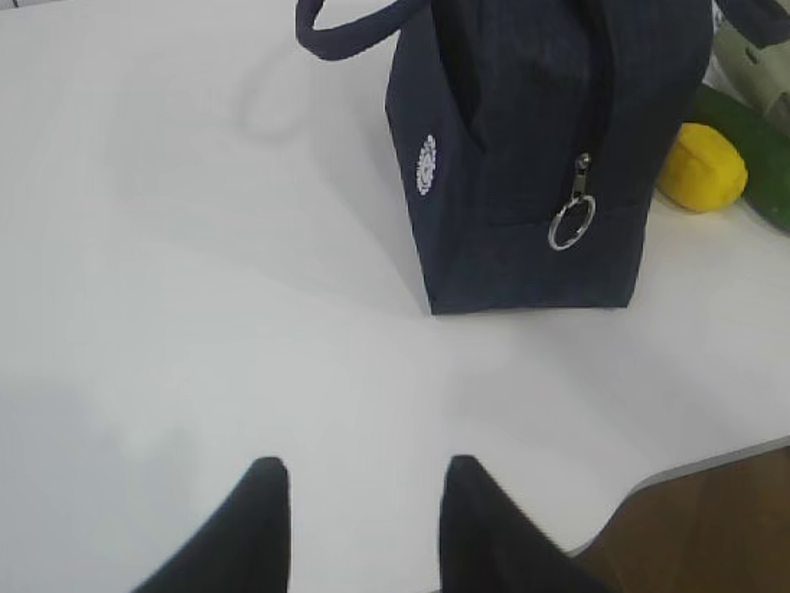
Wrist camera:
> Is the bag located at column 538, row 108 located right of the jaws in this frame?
Yes.
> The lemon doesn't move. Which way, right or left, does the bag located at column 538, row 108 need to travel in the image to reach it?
right
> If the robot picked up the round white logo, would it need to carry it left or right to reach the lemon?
right
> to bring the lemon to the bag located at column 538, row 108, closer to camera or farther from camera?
closer
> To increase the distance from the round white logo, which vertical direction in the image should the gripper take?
down
